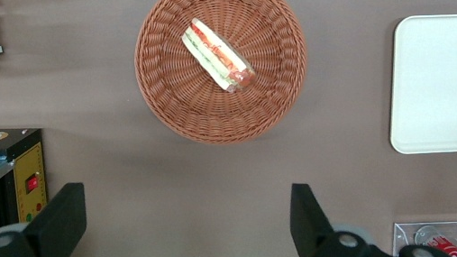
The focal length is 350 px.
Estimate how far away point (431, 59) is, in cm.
62.5
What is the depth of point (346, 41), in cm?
62.4
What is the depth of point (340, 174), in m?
0.662
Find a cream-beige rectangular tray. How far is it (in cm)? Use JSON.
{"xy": [447, 67], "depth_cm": 62.9}
